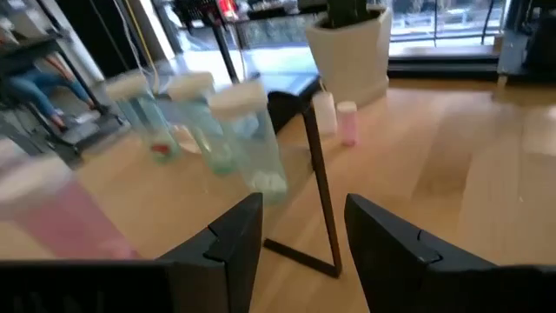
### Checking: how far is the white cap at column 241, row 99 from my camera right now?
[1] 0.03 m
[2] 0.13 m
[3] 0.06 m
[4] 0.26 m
2

